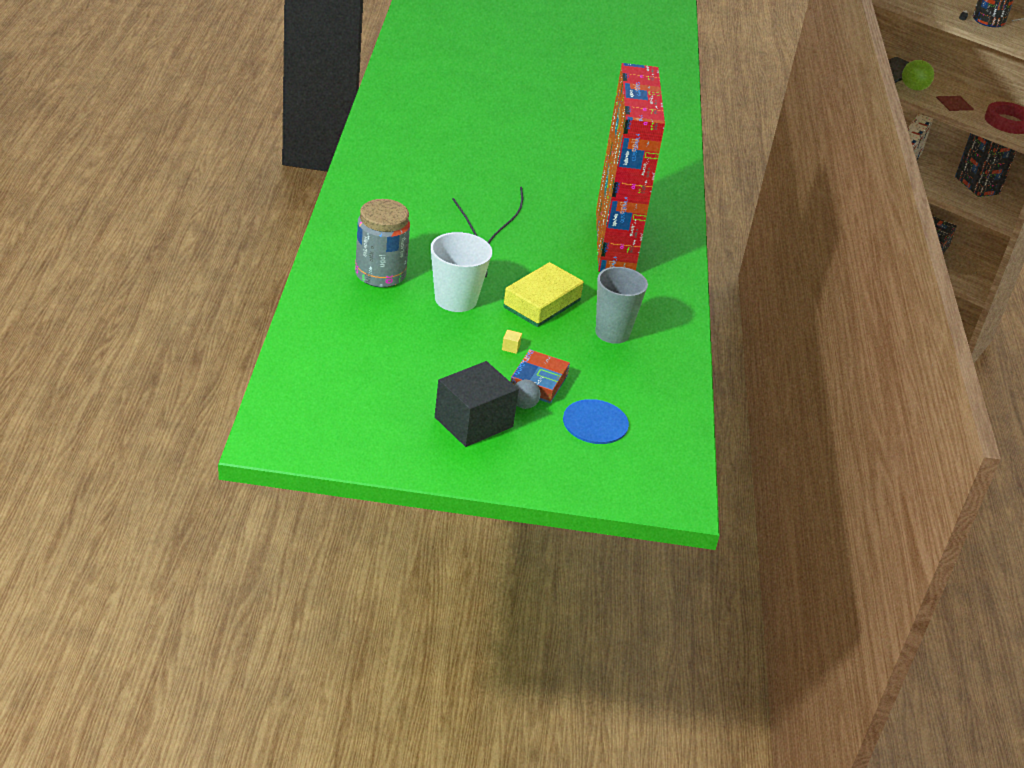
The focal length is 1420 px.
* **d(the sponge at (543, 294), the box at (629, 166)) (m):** 0.23
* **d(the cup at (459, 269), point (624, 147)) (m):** 0.31
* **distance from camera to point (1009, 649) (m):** 2.84
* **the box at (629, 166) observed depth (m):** 2.12
